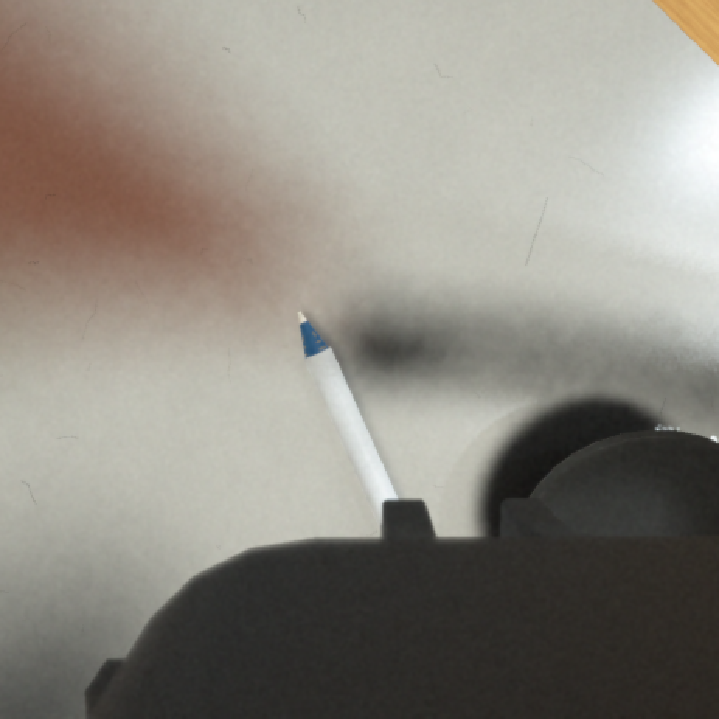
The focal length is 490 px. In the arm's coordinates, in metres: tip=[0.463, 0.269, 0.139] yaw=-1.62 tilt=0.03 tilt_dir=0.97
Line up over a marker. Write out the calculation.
Marker: at (347, 420)
Spot straight below the gripper: (408, 398)
Offset right in the image ~ -0.030 m
Offset up in the image ~ -0.007 m
Image right, in the arm's axes = (cos(yaw), sin(yaw)) = (cos(-1.62), sin(-1.62)) = (-0.049, -0.999)
Image up, in the arm's axes = (-sin(yaw), cos(yaw)) = (0.999, -0.049)
Move = offset right * image right + offset up * image up = -0.030 * (-0.049, -0.999) + (-0.007) * (0.999, -0.049) = (-0.006, 0.030) m
Goal = tip + move = (0.463, 0.269) + (-0.006, 0.030) = (0.457, 0.299) m
Length of the move = sqrt((-0.006)**2 + 0.030**2) = 0.031 m
Lined up before the move (within 0.02 m)? 0.031 >= 0.02, so no
